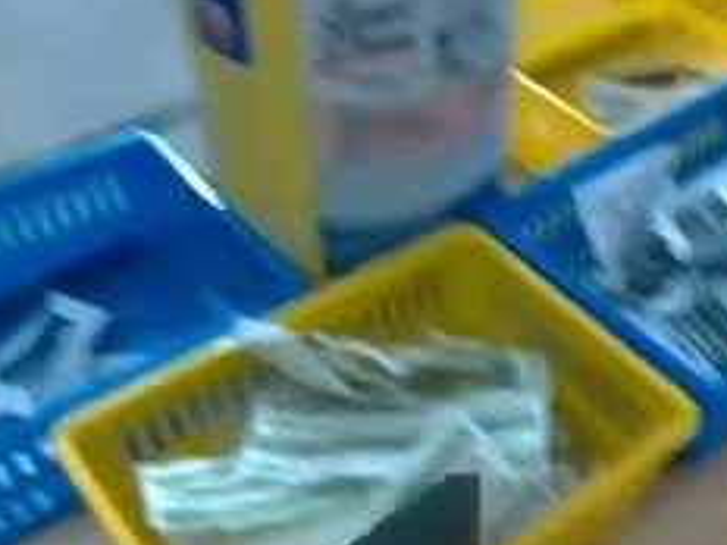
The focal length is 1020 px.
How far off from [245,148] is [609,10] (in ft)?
0.827

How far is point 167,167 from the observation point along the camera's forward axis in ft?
1.308

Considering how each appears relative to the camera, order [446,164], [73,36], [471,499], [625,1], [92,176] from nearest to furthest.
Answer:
[471,499] < [446,164] < [92,176] < [625,1] < [73,36]

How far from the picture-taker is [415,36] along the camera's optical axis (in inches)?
11.77

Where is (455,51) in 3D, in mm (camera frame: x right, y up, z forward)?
(29, 66, 309)

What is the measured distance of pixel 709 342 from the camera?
0.345 metres

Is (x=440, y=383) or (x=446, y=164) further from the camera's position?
(x=446, y=164)

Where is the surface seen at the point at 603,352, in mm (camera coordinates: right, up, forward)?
(75, -25, 310)

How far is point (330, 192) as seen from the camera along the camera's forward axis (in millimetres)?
332

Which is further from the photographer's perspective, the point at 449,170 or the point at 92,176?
the point at 92,176

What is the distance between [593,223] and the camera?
0.379 meters

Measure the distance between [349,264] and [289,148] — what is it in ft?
0.154

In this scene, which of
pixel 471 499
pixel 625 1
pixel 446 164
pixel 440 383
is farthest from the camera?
pixel 625 1

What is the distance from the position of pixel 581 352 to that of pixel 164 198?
17.9 cm

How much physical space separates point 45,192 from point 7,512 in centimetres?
12.2

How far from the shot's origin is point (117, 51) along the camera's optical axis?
2268mm

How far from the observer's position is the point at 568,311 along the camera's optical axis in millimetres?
320

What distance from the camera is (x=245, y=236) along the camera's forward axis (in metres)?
0.356

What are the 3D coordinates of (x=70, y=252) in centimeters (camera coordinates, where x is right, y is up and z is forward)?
(-10.9, 0.7, 41.0)

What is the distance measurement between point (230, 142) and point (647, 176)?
16.0 cm

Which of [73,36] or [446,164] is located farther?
[73,36]

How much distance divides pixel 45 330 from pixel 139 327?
0.108 ft

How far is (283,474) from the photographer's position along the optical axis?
0.919ft
